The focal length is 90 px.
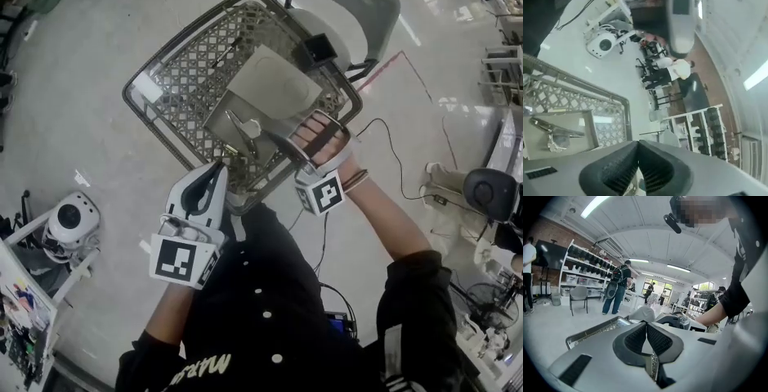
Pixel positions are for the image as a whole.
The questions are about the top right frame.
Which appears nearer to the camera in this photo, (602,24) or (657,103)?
(602,24)

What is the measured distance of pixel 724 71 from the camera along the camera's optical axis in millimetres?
2748

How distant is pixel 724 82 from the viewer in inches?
106.57

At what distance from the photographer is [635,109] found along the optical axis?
6.745 feet

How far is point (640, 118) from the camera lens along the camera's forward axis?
2.136 metres

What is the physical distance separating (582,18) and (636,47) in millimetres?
2215

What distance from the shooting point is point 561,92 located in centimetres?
26.8

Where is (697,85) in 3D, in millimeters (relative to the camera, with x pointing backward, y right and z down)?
(-2749, 1654, -380)

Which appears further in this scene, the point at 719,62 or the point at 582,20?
the point at 719,62

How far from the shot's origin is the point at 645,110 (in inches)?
98.60

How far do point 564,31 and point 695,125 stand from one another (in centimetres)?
356.4

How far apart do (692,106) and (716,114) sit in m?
0.730

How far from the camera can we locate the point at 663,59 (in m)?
2.604

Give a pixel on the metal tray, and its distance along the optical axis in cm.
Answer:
(579,122), 31.6 cm

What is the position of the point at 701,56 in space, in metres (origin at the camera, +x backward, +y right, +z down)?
(-3.231, 2.267, -1.646)

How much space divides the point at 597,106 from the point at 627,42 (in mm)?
2731

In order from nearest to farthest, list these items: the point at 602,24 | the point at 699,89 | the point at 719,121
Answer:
the point at 602,24
the point at 719,121
the point at 699,89

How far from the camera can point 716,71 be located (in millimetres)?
2913
